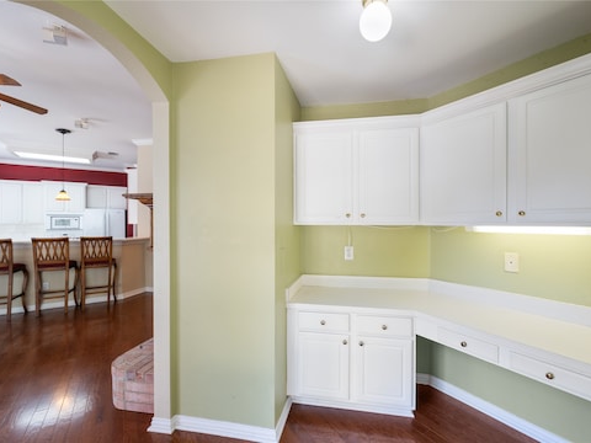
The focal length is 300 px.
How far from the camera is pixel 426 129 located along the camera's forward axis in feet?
6.84

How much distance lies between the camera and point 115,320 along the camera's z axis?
402cm

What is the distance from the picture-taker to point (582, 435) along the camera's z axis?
1.62 metres

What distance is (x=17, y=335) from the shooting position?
3.55 m

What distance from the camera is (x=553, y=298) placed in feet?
5.81

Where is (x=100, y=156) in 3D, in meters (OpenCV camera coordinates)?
(-3.69, -1.23, 5.86)

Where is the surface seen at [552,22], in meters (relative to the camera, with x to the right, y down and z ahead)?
(1.39, -1.07, 1.54)

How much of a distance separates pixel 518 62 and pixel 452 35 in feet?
2.04

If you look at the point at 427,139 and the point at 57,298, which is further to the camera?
the point at 57,298

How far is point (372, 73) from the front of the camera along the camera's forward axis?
6.87 ft

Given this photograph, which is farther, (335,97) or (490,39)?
(335,97)

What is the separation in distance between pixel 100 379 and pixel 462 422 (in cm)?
287

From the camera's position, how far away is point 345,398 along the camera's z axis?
205 cm

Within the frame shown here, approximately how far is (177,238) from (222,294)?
481 mm

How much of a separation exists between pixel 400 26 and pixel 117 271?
5.19 m

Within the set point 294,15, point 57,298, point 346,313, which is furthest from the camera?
point 57,298

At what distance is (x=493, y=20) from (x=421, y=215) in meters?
1.19

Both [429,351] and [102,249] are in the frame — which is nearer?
[429,351]

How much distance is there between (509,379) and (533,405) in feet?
0.57

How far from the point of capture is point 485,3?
1.43 m

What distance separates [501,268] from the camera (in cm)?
201

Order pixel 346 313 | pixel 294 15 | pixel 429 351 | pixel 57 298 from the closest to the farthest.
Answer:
pixel 294 15
pixel 346 313
pixel 429 351
pixel 57 298

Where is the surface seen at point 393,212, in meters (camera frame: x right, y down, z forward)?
(0.73, -0.07, 2.18)
